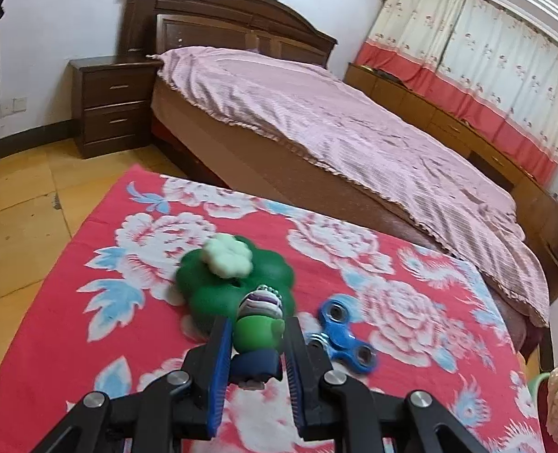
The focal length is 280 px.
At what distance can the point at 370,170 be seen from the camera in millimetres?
791

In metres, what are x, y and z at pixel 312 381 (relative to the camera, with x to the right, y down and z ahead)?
(0.010, 0.046, 0.075)

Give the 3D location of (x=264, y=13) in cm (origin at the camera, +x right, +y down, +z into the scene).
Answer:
(-7.6, -165.0, 172.5)

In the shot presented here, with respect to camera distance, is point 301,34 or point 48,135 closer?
point 48,135

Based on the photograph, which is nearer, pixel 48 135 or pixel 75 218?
pixel 75 218

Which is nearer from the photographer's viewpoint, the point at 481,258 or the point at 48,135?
the point at 481,258

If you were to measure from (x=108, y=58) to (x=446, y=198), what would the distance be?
5.540 feet

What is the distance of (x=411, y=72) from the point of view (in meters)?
2.607

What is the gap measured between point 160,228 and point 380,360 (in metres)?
0.233

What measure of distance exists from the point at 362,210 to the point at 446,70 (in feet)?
9.745

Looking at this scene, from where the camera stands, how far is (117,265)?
20.3 cm

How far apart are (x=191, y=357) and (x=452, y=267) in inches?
16.66

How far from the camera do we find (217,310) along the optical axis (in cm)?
17.7

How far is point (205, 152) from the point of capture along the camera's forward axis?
3.706 ft

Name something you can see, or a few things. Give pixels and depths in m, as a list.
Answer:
- blue three-lobed fidget spinner [345,339]: 0.206 m

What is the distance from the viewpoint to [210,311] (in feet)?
0.578

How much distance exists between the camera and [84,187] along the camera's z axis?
3.443 ft

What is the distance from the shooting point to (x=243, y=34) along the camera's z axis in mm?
1687
